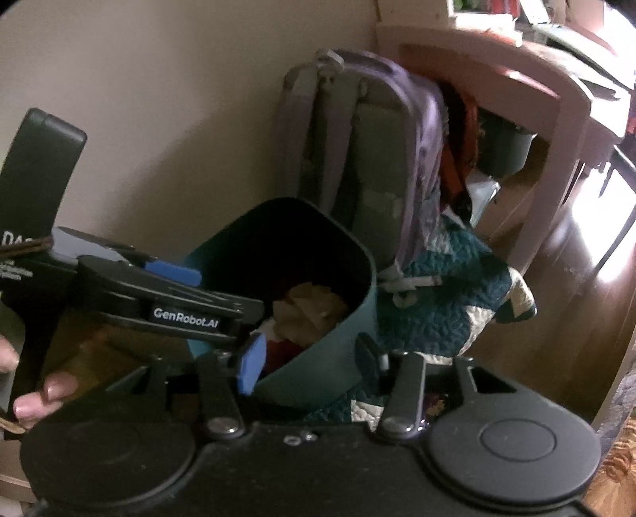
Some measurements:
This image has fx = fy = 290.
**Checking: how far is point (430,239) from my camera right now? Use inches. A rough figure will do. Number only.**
22

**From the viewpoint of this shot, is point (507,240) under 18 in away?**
No

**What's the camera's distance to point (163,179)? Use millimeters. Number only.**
509

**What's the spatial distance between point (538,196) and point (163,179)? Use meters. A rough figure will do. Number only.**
0.73

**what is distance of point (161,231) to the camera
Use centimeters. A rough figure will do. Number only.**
58

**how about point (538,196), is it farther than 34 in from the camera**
No

